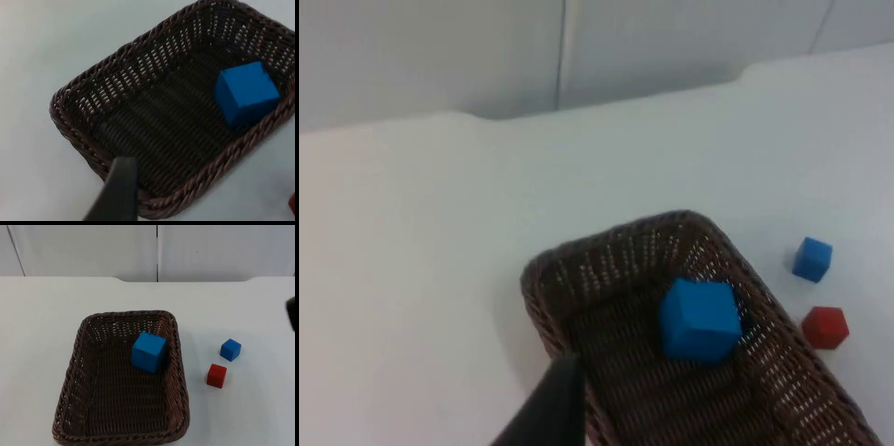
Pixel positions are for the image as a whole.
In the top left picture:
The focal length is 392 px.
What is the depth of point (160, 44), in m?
0.508
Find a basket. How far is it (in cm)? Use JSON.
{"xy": [61, 106], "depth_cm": 43.7}
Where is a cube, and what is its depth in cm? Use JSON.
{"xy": [246, 91], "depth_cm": 43.7}
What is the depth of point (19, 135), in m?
0.493
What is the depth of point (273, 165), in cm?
45.2
